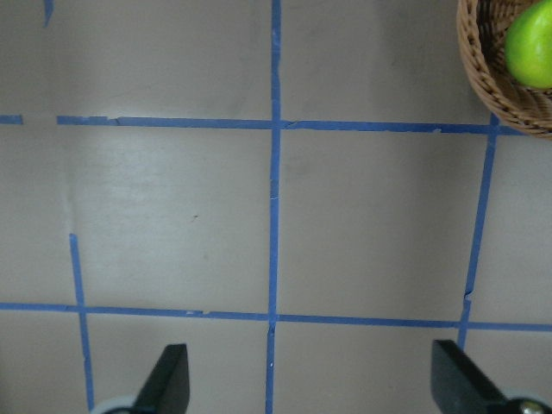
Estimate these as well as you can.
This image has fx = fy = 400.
end effector centering move for the lime green apple at column 528, row 47 = 21 cm right, 18 cm up
gripper-frame vertical shift to the wicker basket at column 522, row 107 = 13 cm up
lateral correction for the wicker basket at column 522, row 107 = Right
fingertip plane to the lime green apple at column 528, row 47 = 21 cm
